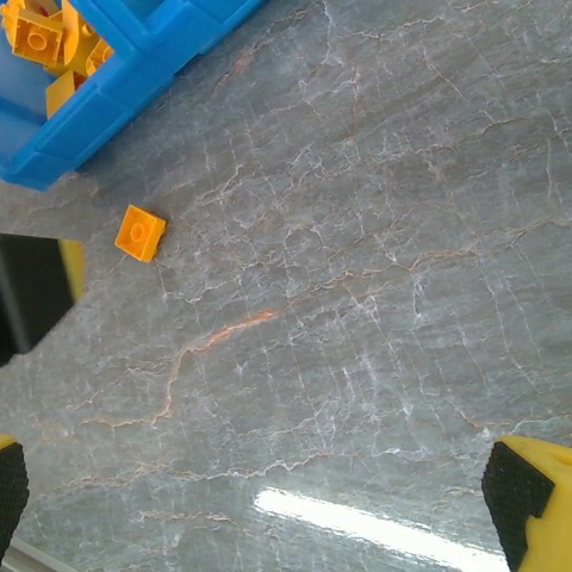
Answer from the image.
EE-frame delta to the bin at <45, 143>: Left: 14.7 centimeters, up: 1.7 centimeters, forward: 27.0 centimeters
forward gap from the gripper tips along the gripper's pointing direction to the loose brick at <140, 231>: 24.1 centimeters
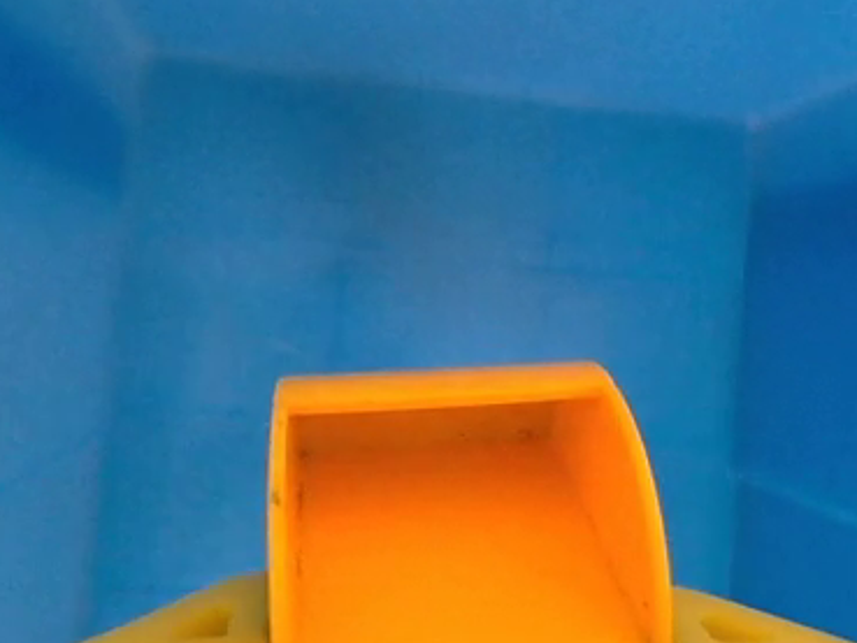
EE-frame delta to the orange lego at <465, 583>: Left: 0.0 centimeters, up: 1.4 centimeters, back: 0.7 centimeters
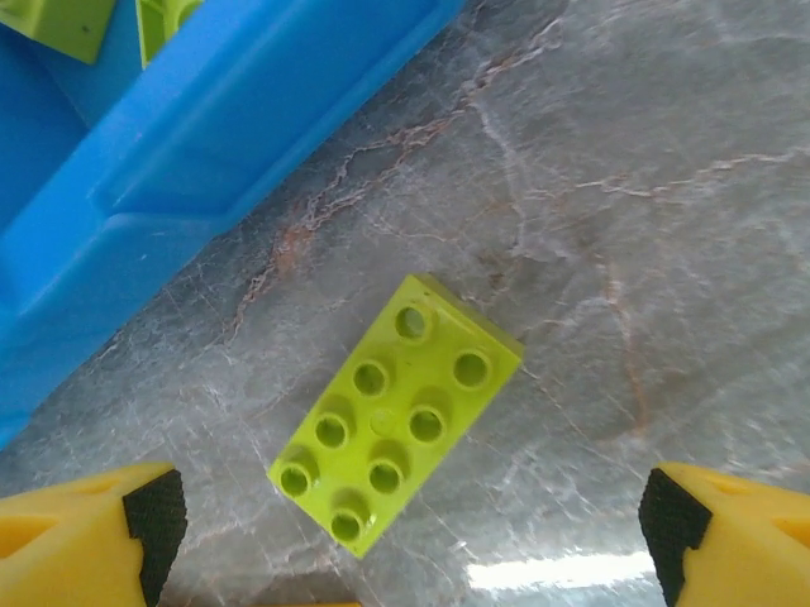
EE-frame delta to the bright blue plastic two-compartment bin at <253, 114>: Left: 2.9 centimeters, up: 6.3 centimeters, forward: 2.8 centimeters
